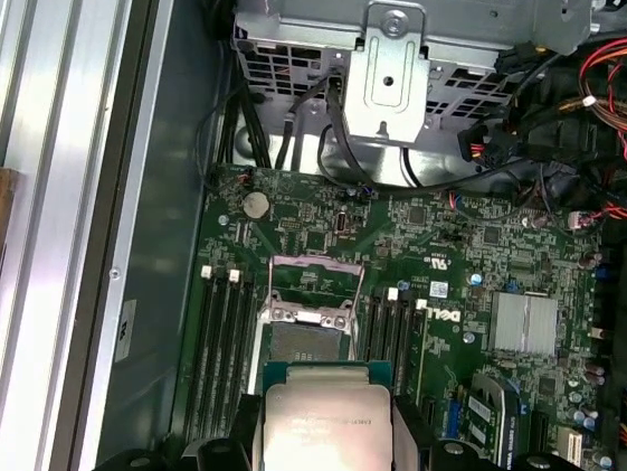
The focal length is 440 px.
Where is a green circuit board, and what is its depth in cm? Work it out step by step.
Pixel: (442, 263)
Edge pixels: (189, 300), (590, 345)
Apparent size = √((590 − 189)² + (345 − 300)²) = 404 px
Real size ≈ 30.2 cm
Distance = focal length × real size ÷ apparent size = 440 × 30.2 ÷ 404 = 32.9 cm
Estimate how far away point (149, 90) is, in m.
0.20
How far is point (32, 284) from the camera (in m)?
0.36
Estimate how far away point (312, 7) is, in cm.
27.0
